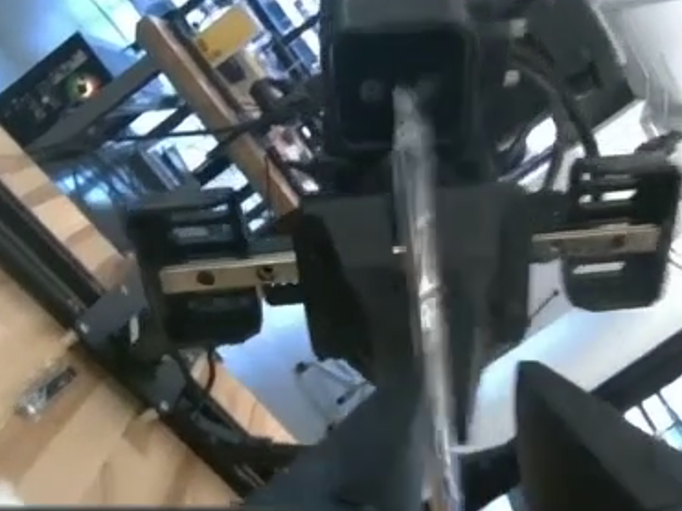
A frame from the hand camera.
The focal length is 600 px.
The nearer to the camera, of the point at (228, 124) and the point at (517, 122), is the point at (517, 122).
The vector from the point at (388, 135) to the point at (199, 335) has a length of 0.098 m.
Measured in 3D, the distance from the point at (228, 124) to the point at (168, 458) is 1.338 m.
